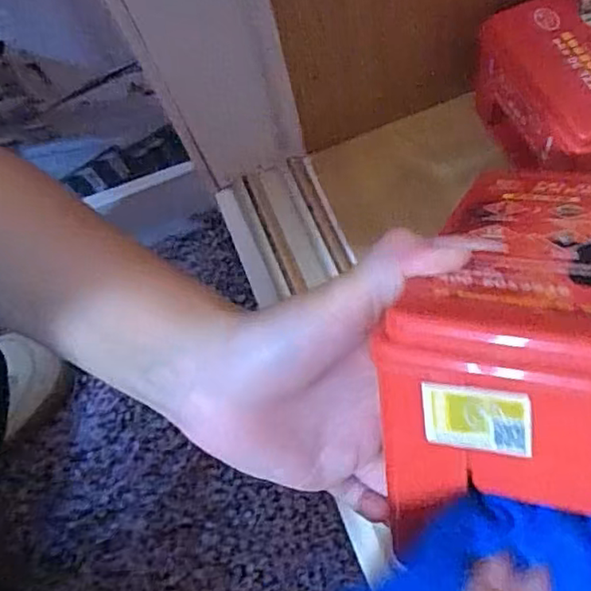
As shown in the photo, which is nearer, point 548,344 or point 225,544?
point 548,344

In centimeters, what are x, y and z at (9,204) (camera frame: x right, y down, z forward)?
(-11.9, -4.1, 27.7)

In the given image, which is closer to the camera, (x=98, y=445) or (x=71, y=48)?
(x=71, y=48)

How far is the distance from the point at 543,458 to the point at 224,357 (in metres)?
0.115

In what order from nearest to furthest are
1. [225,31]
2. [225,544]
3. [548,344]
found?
[548,344] < [225,31] < [225,544]

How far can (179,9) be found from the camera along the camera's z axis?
0.397m

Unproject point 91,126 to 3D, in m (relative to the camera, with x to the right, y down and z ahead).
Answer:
(-0.153, -0.131, 0.481)

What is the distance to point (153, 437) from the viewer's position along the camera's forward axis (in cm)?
56.7

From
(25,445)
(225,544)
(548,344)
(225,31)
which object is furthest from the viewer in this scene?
(25,445)

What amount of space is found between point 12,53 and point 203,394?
11.56 inches

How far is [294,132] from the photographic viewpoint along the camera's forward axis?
498 mm

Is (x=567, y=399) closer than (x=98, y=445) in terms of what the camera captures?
Yes

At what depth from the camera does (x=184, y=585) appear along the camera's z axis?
1.708 feet

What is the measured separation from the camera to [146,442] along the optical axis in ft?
1.856

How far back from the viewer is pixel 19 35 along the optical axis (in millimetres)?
397

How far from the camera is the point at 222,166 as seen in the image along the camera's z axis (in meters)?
0.514

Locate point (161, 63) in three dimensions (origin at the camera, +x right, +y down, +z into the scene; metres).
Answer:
(-0.095, -0.168, 0.442)

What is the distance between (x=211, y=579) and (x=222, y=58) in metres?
0.396

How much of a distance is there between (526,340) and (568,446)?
0.036m

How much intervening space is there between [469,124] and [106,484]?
43.0 cm

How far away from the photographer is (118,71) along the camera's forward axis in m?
0.441

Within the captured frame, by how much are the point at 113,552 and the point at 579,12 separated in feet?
1.795

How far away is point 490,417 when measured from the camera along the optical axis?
193 mm
